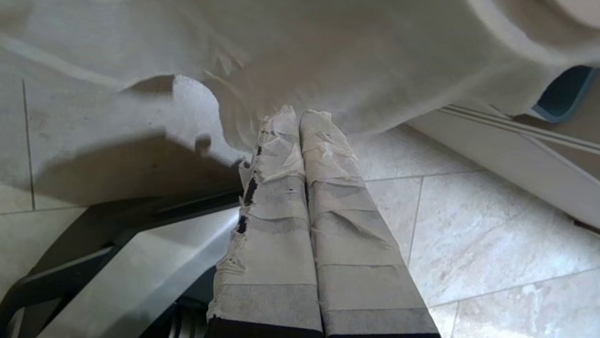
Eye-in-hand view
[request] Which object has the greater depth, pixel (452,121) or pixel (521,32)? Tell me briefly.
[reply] Farther: pixel (452,121)
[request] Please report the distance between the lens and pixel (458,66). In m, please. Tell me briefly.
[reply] Close to 0.278 meters.
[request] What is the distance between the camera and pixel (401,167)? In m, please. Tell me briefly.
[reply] 0.928 meters.
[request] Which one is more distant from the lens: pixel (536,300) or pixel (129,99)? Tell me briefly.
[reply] The more distant is pixel (536,300).
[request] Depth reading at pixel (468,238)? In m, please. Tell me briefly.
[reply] 1.088 meters from the camera.
